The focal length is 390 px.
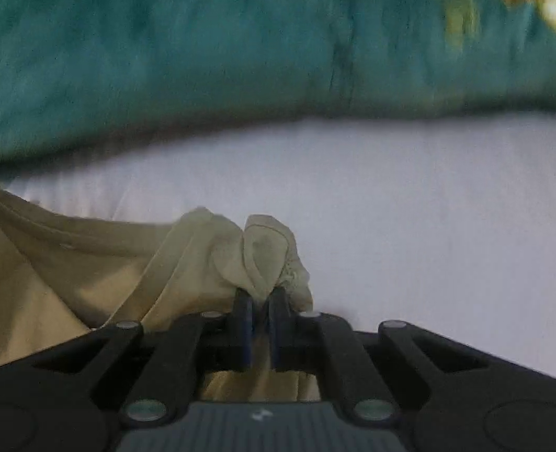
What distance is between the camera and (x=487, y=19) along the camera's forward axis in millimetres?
255

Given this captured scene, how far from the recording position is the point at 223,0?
227 millimetres

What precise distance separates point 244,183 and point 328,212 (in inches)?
2.83

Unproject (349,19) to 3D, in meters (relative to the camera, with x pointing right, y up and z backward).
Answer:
(0.053, 0.151, -0.254)

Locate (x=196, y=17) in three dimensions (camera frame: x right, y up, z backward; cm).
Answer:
(-5.4, 13.9, -22.9)

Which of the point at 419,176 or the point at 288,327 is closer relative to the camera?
the point at 288,327

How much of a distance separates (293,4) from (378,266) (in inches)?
7.65

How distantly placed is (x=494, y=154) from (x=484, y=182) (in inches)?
1.78

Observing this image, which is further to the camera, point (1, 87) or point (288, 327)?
point (1, 87)

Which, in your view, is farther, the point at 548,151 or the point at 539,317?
the point at 548,151

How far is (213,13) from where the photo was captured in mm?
230

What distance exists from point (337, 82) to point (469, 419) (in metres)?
0.275

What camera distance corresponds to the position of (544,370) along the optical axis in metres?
0.217

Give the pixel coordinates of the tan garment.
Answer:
(55, 271)

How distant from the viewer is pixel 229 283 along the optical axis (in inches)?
5.31

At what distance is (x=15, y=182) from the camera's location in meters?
0.308

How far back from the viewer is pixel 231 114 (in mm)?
298

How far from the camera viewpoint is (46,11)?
19.8cm
